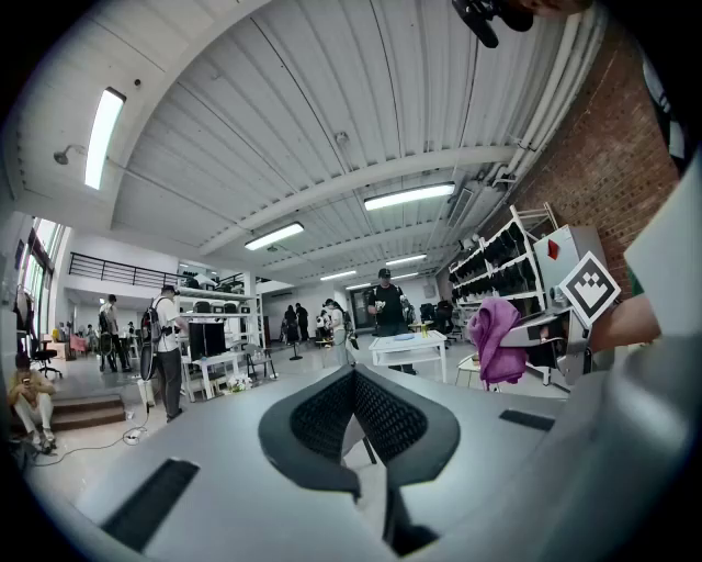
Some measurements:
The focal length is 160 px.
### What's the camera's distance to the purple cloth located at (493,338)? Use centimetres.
In camera coordinates, the purple cloth located at (493,338) has a depth of 19.6 cm.

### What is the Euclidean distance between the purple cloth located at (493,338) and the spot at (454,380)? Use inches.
As the crow flies, the purple cloth located at (493,338) to the spot at (454,380) is 108.7 in.

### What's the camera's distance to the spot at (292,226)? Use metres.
The camera is separated from the spot at (292,226) by 2.339 m.

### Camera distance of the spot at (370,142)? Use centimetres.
The spot at (370,142) sits 151.5 cm from the camera.

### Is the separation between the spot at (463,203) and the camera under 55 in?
No

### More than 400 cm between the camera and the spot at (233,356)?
No

